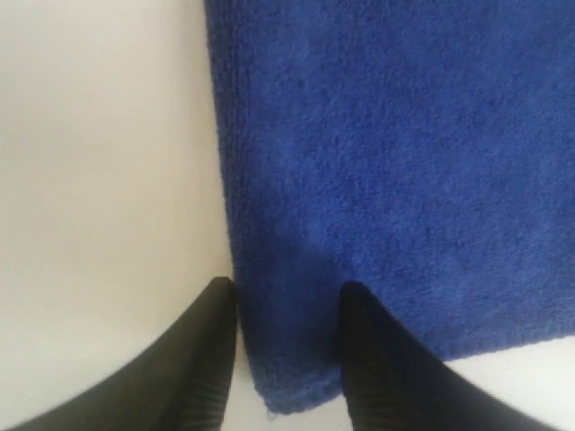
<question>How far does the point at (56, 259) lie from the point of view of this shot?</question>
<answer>114mm</answer>
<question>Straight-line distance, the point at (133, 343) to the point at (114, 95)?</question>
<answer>66mm</answer>
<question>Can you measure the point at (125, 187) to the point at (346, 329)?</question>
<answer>66mm</answer>
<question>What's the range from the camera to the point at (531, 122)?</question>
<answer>132mm</answer>
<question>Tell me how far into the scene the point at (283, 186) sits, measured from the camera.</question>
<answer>116mm</answer>
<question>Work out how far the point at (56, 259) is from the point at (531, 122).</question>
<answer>138mm</answer>
